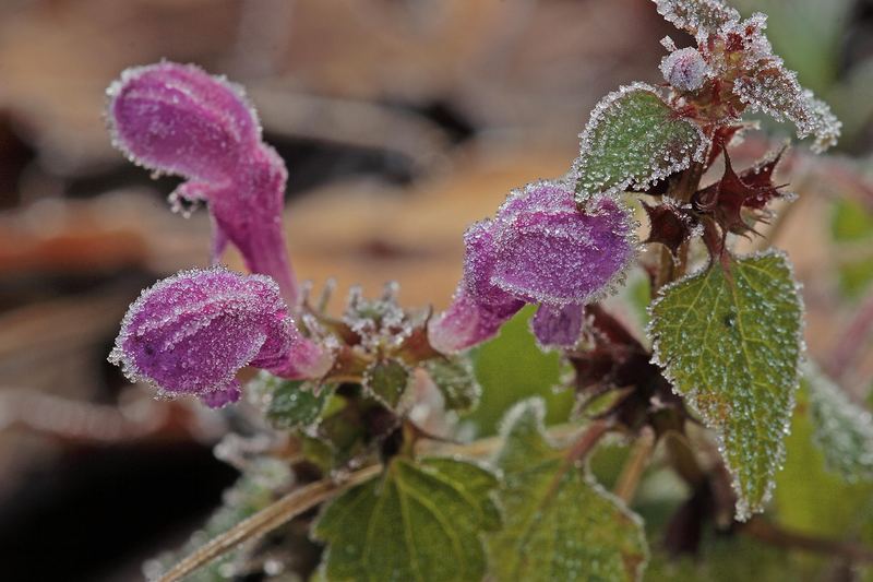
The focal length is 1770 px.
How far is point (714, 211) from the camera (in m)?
0.119
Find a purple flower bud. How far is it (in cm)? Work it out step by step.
Position in the image: (208, 156)
Edge pixels: (136, 69), (296, 303)
Apparent span = √((296 − 136)² + (303 − 69)²) = 283 px
Physical span ≈ 2.3 cm
Depth = focal length × physical span / apparent span = 1770 × 2.3 / 283 = 14.4 cm
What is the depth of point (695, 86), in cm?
11.4
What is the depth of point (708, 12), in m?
0.114
